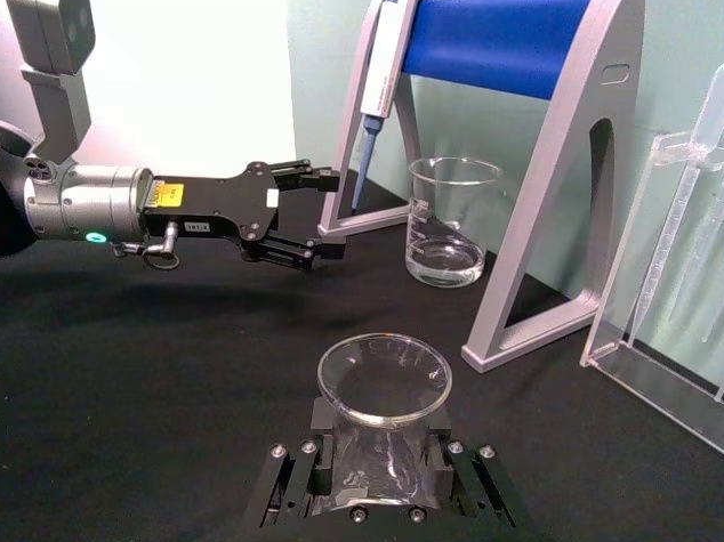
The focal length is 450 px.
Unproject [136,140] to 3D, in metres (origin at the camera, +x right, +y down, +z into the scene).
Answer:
(-0.482, -0.279, 0.952)

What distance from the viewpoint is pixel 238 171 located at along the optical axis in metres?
1.072

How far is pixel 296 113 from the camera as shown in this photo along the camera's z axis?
1.030 metres

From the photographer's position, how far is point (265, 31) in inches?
37.25

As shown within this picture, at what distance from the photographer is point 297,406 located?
328mm

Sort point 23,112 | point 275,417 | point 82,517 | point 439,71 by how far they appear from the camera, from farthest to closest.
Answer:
point 23,112, point 439,71, point 275,417, point 82,517

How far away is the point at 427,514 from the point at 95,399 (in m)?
0.319

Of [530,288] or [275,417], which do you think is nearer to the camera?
[275,417]

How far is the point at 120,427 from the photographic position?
0.311 metres

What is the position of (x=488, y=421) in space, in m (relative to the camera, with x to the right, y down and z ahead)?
(0.090, 0.107, 0.320)

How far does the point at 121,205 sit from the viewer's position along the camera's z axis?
0.312 metres

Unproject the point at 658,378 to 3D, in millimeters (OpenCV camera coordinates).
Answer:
(230, 83, 348)

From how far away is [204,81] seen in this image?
94.8cm

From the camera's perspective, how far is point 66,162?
1.013 ft

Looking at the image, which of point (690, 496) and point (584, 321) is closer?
point (690, 496)

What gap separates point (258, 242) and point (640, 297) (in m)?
0.290

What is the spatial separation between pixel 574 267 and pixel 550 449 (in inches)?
8.46

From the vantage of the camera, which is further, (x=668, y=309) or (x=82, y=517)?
(x=668, y=309)

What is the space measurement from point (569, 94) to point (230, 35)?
2.769 ft

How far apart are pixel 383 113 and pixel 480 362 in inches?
10.06

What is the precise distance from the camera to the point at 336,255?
336 millimetres

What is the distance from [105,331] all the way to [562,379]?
15.61 inches

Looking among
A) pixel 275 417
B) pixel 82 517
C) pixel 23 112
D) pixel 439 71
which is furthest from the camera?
pixel 23 112
